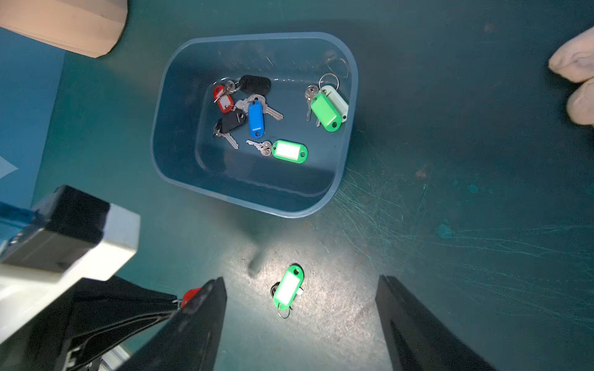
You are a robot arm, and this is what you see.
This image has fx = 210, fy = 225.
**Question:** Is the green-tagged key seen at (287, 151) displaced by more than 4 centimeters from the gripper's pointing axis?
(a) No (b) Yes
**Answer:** a

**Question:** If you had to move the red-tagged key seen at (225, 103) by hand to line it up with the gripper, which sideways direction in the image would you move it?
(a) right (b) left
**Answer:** a

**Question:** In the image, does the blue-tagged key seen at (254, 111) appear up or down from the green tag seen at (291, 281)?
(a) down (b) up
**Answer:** b

